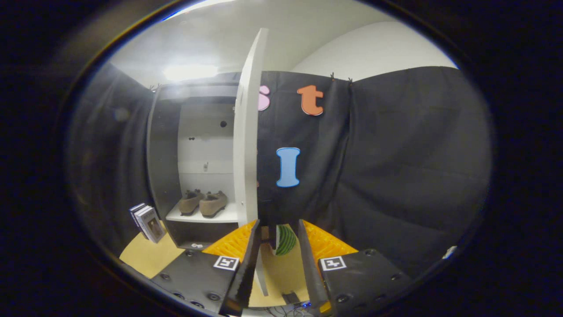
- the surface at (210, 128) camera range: 0.68 m.
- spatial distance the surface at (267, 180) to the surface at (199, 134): 0.53 m.
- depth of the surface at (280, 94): 0.85 m.
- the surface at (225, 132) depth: 0.71 m.
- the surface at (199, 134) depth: 0.66 m.
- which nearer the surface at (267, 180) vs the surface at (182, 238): The surface at (182, 238).
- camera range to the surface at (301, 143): 0.91 m.
